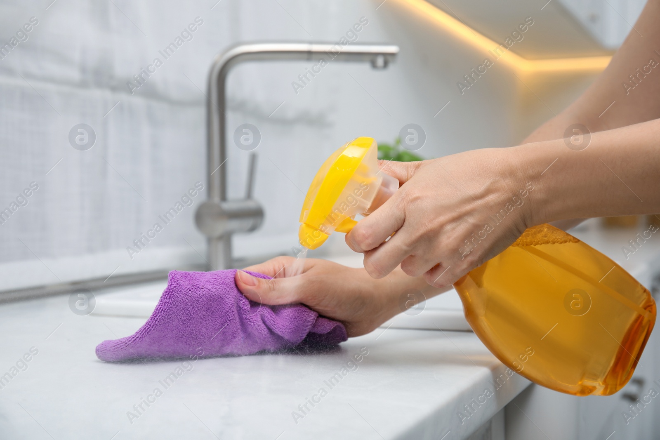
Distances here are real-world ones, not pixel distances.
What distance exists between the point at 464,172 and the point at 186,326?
0.79ft

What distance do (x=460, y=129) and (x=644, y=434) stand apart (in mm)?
1139

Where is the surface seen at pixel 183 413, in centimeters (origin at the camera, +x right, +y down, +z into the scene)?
(-8, 11, 30)

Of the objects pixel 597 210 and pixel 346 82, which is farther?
pixel 346 82

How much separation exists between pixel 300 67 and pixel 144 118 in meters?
0.44

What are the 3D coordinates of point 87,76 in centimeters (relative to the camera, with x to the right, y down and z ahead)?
(-34, -20, 74)

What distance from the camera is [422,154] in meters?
1.73

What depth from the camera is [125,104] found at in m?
0.80

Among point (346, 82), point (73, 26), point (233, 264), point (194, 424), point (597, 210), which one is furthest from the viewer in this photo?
point (346, 82)

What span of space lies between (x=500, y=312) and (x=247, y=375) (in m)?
0.21

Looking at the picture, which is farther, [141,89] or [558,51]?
[558,51]

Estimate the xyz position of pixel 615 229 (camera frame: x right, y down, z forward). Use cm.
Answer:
(108, 4, 200)

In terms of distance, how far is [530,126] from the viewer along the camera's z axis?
2330 mm

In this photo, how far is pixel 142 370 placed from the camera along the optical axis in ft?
1.28

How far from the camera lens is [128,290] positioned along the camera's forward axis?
745 mm

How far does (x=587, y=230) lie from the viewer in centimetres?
196

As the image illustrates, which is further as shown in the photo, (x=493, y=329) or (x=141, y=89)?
(x=141, y=89)

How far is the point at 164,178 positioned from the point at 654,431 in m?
1.10

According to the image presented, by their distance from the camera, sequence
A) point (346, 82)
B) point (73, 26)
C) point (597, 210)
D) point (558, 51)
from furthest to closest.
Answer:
point (558, 51) → point (346, 82) → point (73, 26) → point (597, 210)

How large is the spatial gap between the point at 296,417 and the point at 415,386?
10 cm

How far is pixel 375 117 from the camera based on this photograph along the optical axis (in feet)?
4.65

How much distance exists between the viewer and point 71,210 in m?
0.72

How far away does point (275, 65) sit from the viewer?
1108mm
